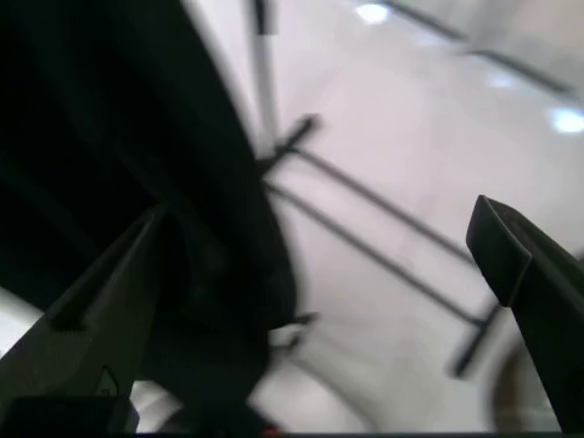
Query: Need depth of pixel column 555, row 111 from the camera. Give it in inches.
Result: 49.2
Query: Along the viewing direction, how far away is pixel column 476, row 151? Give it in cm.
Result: 119.0
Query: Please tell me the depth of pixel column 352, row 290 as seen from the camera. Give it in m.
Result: 1.011
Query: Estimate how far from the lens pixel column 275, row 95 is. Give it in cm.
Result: 129.6
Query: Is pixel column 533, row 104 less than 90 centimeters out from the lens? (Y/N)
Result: N
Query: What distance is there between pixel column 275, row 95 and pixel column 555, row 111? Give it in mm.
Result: 904
